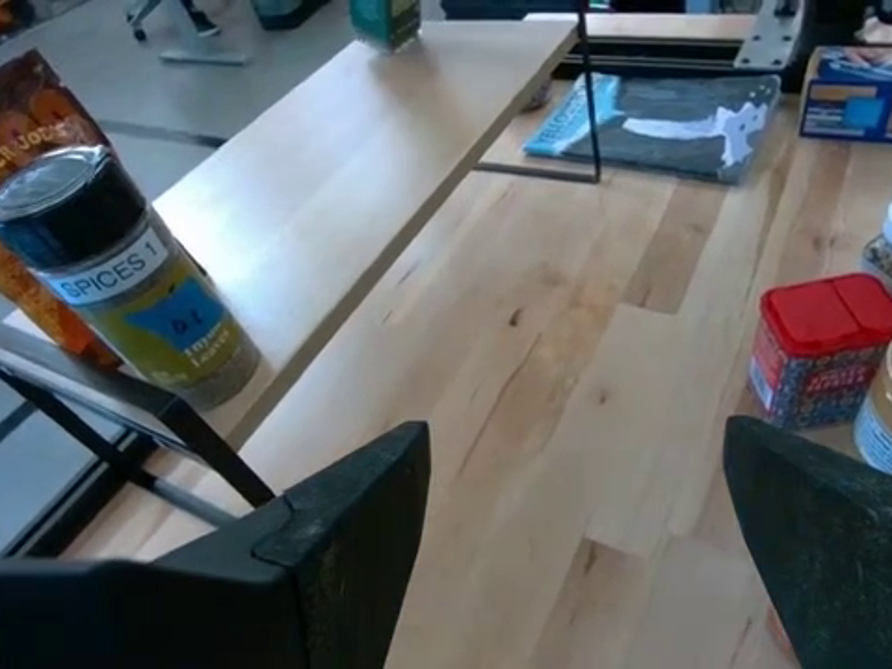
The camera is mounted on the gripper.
Suppose the photo fades out column by column, beginning on the left. Is the black-lidded jar gone before the middle of the picture?
yes
For the shortest reach from an image edge to the black-lidded jar, should the arm enter from the right or left edge?
left
